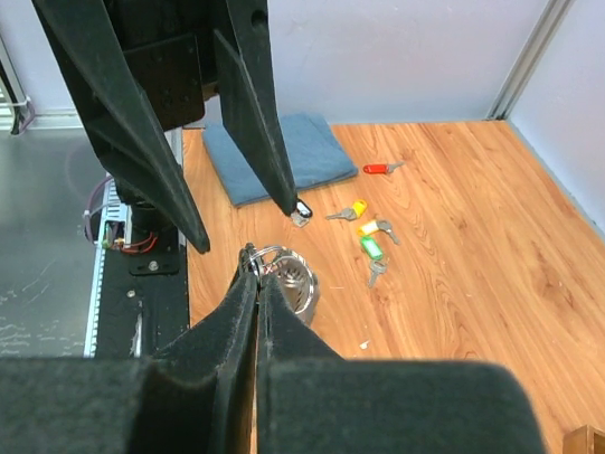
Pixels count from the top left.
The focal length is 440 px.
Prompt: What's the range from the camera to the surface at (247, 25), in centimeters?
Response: I'd say 17.5 cm.

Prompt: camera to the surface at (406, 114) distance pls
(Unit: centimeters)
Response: Depth: 99.7 cm.

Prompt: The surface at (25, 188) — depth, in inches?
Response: The camera is 26.9 in from the surface at (25, 188).

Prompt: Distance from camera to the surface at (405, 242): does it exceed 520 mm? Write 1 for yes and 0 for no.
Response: 1

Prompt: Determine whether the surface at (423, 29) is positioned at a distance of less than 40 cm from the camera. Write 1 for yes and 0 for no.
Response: 0

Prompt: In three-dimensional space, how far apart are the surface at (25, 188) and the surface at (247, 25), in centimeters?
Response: I get 66.8 cm.

